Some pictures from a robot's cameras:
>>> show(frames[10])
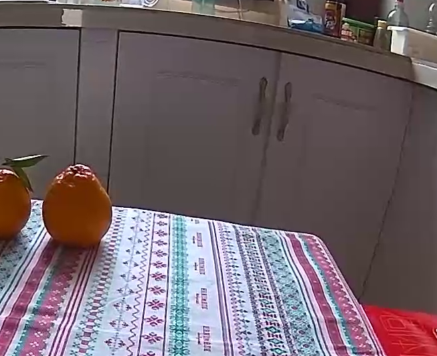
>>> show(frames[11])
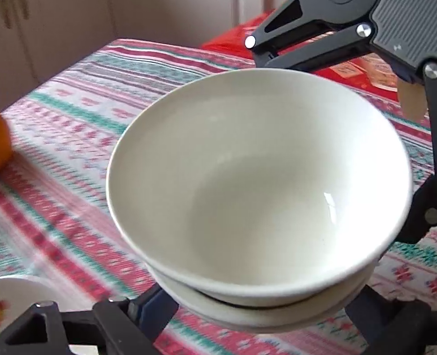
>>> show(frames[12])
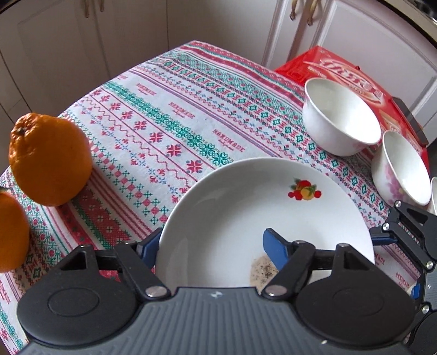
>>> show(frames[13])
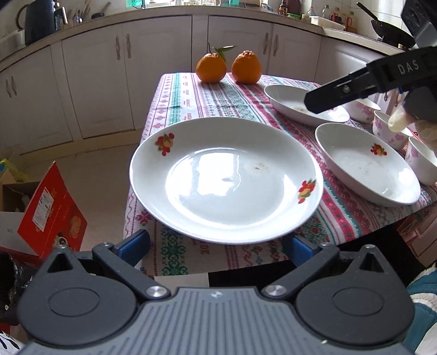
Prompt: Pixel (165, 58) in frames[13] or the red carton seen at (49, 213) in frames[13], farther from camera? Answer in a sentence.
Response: Between pixel (165, 58) in frames[13] and the red carton seen at (49, 213) in frames[13], the one lying at greater depth is pixel (165, 58) in frames[13].

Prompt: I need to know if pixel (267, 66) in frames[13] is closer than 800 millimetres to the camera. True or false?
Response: false

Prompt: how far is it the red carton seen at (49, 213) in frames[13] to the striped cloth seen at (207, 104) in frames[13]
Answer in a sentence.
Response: The striped cloth seen at (207, 104) in frames[13] lies at a distance from the red carton seen at (49, 213) in frames[13] of about 609 millimetres.

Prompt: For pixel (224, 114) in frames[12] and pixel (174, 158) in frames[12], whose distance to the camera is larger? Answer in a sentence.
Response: Of the two, pixel (224, 114) in frames[12] and pixel (174, 158) in frames[12], the farther is pixel (224, 114) in frames[12].

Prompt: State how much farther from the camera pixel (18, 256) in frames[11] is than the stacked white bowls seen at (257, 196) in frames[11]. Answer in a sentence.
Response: The additional distance from the camera to pixel (18, 256) in frames[11], beyond the stacked white bowls seen at (257, 196) in frames[11], is 98 millimetres.

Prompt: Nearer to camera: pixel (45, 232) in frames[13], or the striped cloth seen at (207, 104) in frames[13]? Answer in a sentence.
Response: Of the two, pixel (45, 232) in frames[13] and the striped cloth seen at (207, 104) in frames[13], the one nearest the camera is the striped cloth seen at (207, 104) in frames[13].

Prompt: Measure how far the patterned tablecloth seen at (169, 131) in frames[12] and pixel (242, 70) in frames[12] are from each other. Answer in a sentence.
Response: In the real scene, the patterned tablecloth seen at (169, 131) in frames[12] and pixel (242, 70) in frames[12] are separated by 168 millimetres, point to point.

